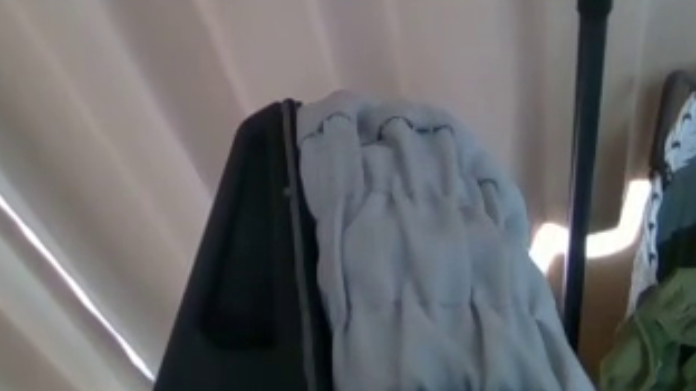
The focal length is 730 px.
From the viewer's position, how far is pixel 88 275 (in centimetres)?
91.6

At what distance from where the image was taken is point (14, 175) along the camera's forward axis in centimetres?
74.5

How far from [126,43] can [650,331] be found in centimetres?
56.2

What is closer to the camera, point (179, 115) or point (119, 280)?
point (179, 115)

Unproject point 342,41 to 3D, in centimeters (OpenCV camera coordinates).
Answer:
(-0.8, -17.1, 80.6)

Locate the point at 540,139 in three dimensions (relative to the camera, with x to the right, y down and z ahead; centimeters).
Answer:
(27.4, -8.4, 110.0)

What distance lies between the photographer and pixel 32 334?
1.017 meters

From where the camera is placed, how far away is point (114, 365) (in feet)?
3.497

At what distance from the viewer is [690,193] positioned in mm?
1073

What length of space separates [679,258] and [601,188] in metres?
0.157

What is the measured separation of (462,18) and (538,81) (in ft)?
0.601

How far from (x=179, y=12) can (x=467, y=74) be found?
0.390m

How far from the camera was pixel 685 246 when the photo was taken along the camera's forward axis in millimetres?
1148

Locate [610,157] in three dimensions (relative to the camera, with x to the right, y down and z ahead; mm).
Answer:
(400, -62, 1191)

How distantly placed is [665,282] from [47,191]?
25.15 inches

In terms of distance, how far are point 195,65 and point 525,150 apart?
53.2 cm

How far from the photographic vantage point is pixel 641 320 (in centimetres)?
73.4

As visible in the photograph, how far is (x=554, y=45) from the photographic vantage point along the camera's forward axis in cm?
97.1

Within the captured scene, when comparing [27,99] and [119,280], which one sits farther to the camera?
[119,280]

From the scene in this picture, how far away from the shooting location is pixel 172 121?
0.786m
